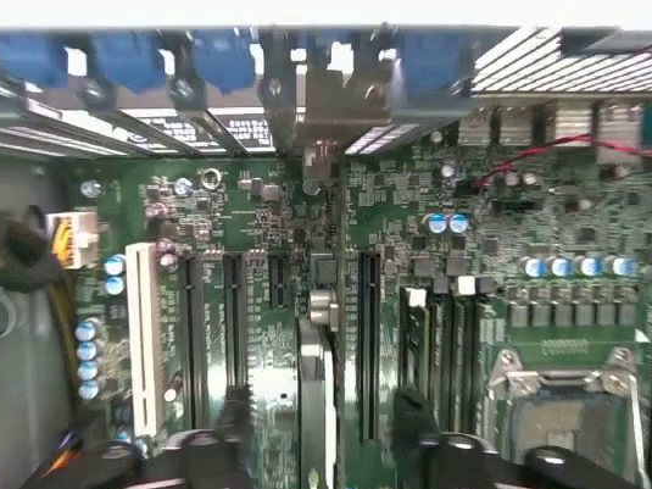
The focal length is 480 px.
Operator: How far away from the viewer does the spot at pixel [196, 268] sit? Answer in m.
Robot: 0.217 m
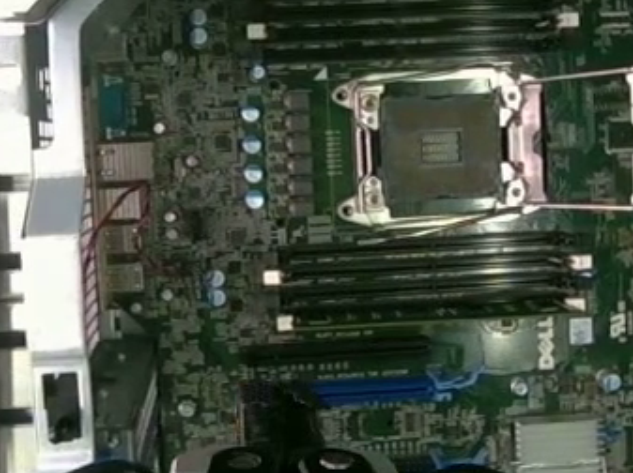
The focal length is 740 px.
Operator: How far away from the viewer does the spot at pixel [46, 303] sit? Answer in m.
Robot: 0.202 m
